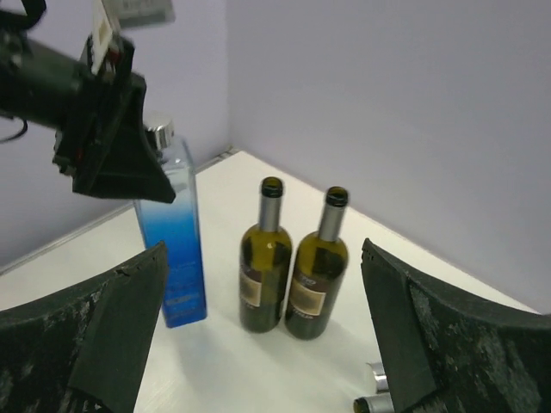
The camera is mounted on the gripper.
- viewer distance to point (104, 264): 0.645 metres
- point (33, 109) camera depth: 0.231 metres
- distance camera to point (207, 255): 0.683 metres
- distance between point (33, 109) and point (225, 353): 0.436 metres
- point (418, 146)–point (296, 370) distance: 0.464 metres
